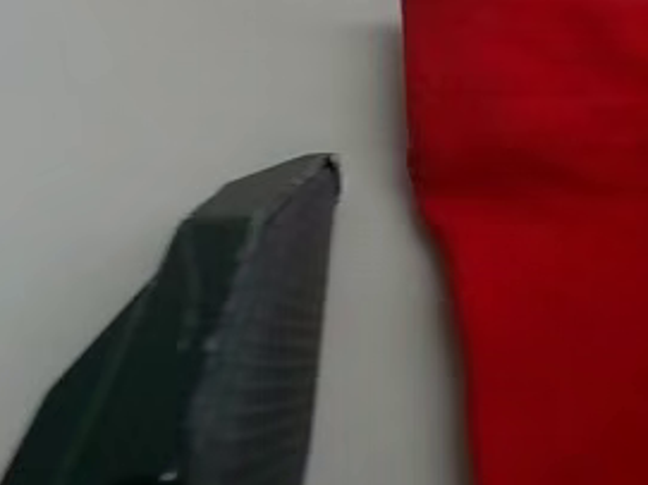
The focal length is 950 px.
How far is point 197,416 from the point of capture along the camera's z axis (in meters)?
0.065

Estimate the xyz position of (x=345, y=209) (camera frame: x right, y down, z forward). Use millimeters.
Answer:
(2, -4, 103)

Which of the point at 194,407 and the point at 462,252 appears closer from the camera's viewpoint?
the point at 194,407

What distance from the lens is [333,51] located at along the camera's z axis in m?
0.110

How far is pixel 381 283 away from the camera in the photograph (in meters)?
0.099

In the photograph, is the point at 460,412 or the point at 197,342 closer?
the point at 197,342

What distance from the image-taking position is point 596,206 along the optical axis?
0.320 ft

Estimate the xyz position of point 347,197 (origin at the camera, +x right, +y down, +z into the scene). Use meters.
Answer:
(0.003, -0.005, 0.103)

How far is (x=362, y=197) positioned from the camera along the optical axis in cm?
10.3

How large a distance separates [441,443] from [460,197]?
2.5 centimetres

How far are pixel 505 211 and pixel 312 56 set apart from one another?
0.099ft

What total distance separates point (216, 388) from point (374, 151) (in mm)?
45

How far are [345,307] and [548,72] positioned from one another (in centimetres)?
3.3

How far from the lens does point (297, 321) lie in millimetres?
85

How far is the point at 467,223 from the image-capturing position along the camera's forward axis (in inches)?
3.87

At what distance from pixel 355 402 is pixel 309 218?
0.064ft

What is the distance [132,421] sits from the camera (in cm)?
6.6

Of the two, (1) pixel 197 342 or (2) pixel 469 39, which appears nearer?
(1) pixel 197 342

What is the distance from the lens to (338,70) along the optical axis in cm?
11.0

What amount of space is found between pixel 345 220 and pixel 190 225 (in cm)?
3.0

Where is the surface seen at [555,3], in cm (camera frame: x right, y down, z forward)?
(2.6, -2.7, 10.4)
